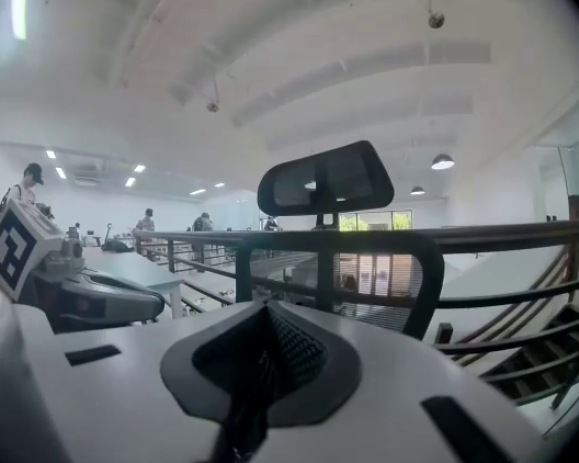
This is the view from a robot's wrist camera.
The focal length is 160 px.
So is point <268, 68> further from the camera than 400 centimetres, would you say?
No
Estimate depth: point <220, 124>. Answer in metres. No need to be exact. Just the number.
3.20
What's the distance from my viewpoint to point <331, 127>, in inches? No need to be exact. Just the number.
147
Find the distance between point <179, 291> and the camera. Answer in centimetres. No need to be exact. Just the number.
82
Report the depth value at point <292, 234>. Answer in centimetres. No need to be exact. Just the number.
47
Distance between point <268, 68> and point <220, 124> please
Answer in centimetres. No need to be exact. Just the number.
172
